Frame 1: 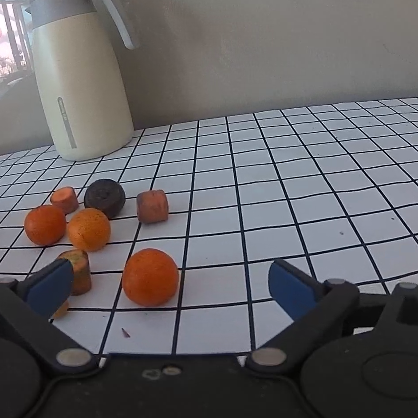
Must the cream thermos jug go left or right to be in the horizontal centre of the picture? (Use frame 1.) right
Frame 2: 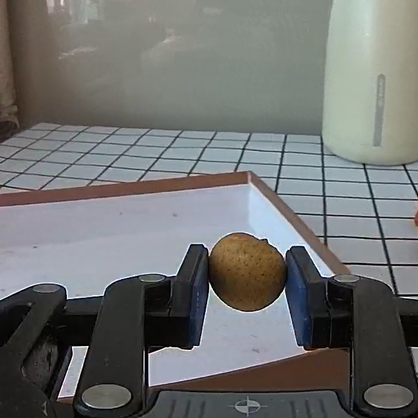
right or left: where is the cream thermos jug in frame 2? right
